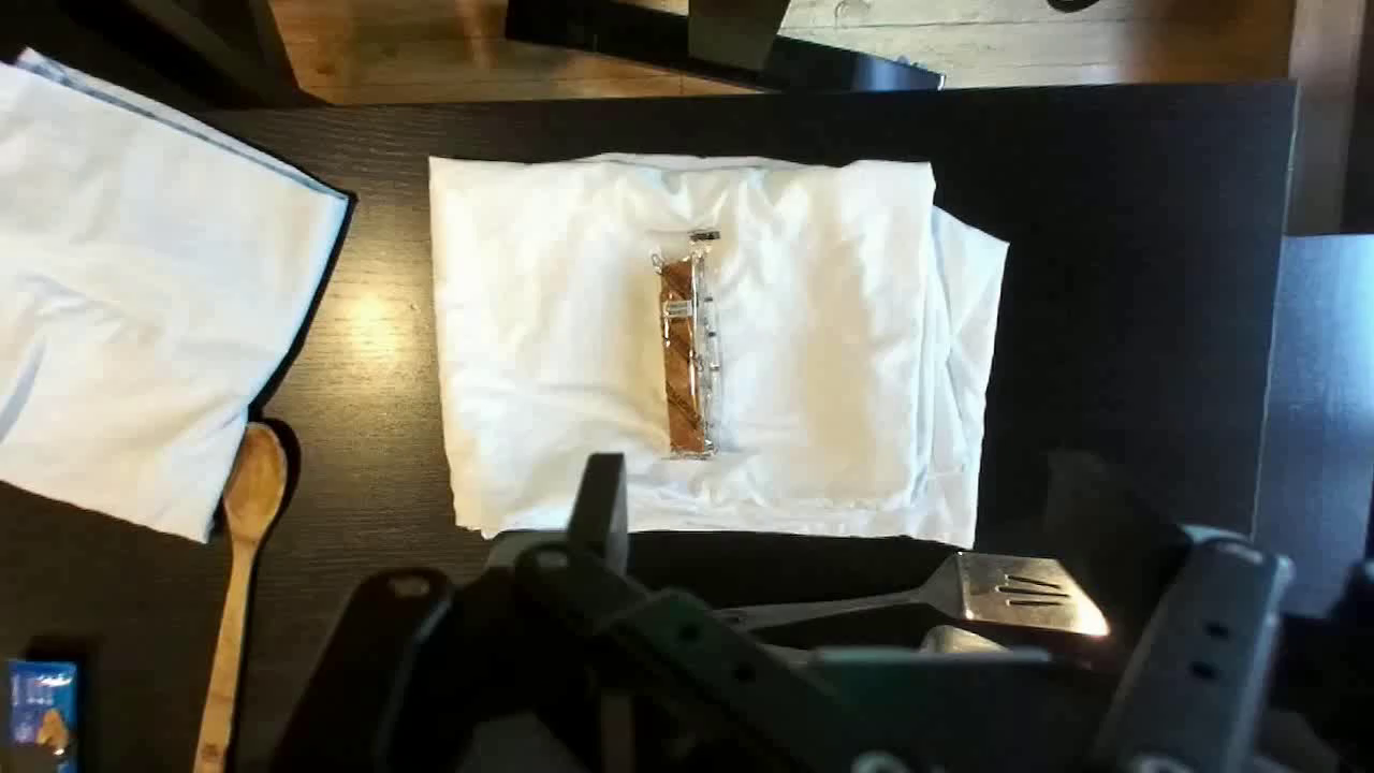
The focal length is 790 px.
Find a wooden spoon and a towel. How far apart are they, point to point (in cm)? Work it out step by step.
Wooden spoon: at (254, 490), depth ≈ 56.5 cm
Towel: at (169, 232), depth ≈ 51.9 cm
Offset across the image ≈ 17.8 cm
Depth offset = 56.5 - 51.9 = 4.6 cm
Straight-line distance = √(offset across the image² + depth offset²) = √(17.8² + 4.6²) = 18.4 cm
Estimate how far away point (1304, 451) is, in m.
0.576
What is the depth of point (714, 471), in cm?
55.2
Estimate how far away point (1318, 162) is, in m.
1.043
